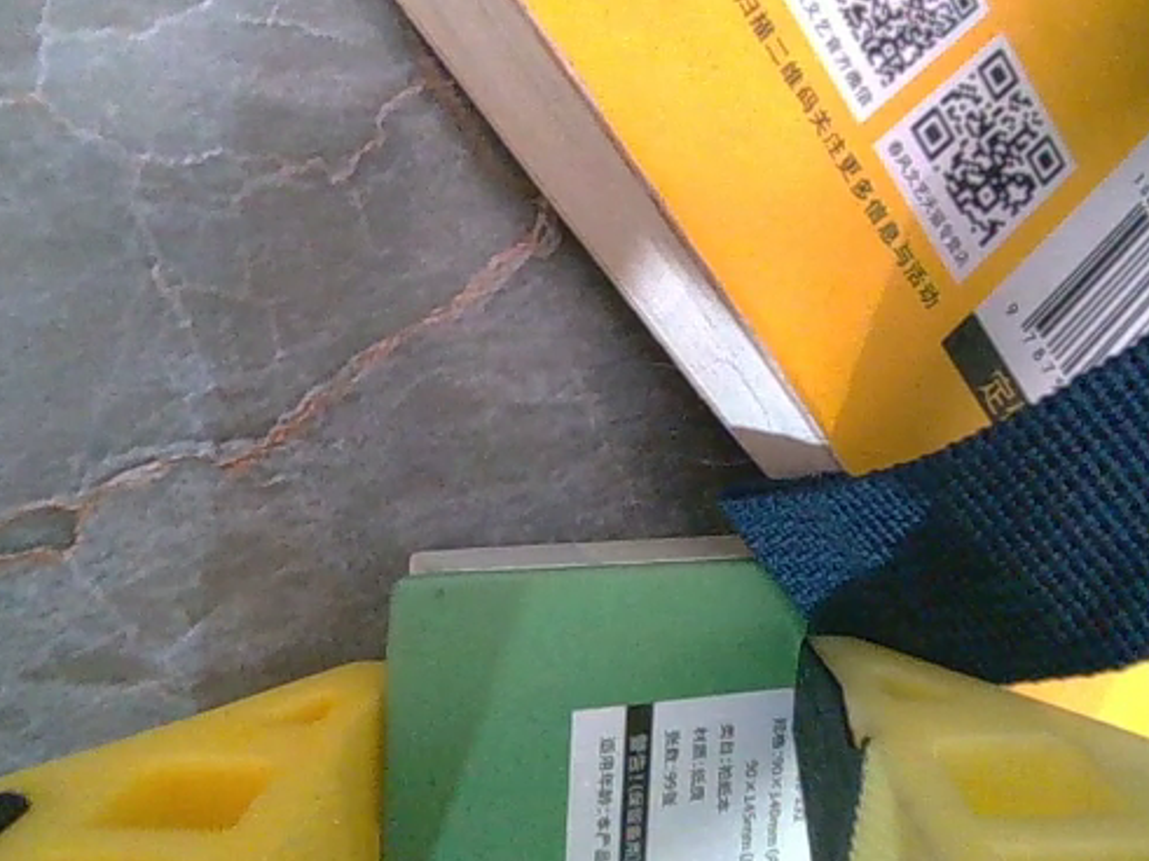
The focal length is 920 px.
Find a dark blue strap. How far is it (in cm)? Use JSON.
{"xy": [1096, 464], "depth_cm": 6.9}
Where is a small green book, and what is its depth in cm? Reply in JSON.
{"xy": [560, 724], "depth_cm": 8.3}
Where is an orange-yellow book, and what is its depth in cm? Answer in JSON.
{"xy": [838, 66], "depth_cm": 7.8}
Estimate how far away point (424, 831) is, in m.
0.081
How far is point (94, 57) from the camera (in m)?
0.078
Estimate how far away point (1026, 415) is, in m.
0.071
